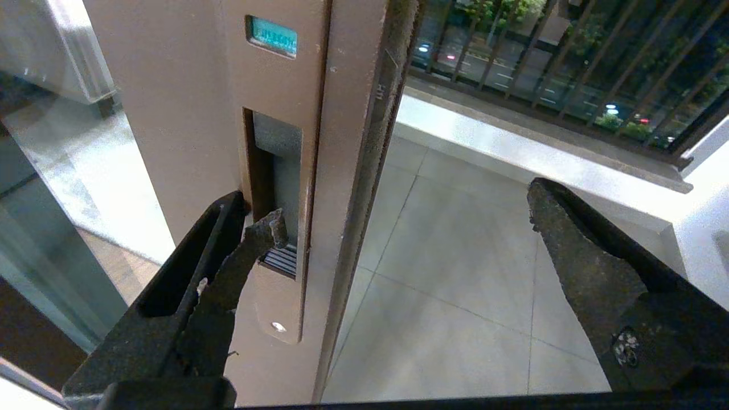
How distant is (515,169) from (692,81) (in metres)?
0.69

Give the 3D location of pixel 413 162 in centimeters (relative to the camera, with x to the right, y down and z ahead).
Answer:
(21.5, -20.0, 165.7)

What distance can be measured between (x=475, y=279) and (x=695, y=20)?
110.7 centimetres

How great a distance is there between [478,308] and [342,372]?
20.38 inches

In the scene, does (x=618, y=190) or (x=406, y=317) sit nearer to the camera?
(x=406, y=317)

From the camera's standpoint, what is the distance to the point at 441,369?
1132 mm

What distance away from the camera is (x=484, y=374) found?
44.90 inches

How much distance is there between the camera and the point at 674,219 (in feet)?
4.95

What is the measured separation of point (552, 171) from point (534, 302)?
0.75m

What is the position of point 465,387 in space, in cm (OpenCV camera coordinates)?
(30.5, 55.3, 110.9)

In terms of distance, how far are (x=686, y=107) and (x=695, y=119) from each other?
0.209 feet

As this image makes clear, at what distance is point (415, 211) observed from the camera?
4.894 ft

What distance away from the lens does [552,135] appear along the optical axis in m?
1.65

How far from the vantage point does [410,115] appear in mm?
1688

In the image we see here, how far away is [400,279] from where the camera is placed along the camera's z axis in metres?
1.29

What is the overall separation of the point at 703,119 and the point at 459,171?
90.4cm

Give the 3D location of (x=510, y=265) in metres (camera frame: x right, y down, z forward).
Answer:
(0.556, 0.226, 1.400)

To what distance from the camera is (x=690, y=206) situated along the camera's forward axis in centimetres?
145.7

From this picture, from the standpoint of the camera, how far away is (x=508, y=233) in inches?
58.89
